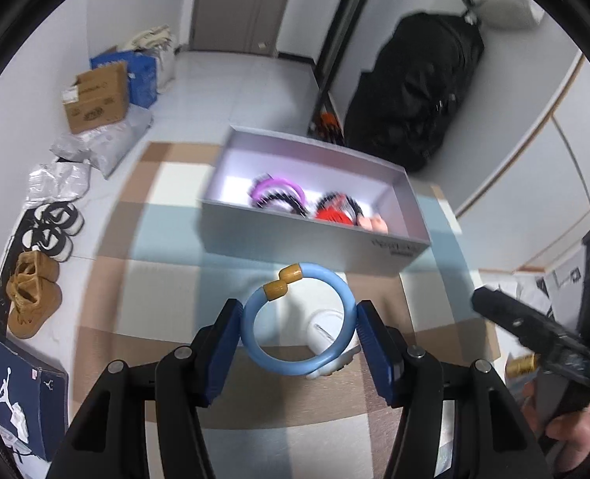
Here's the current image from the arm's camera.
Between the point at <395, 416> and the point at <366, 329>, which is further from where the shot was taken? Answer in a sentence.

The farther one is the point at <395, 416>.

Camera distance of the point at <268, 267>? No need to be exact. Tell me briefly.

8 inches, roughly.

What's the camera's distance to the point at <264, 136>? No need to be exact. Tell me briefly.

Around 8 inches.

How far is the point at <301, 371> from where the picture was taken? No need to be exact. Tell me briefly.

Estimated at 4 inches.

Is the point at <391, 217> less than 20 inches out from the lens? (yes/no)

yes

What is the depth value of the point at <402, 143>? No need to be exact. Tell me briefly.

17 inches from the camera.

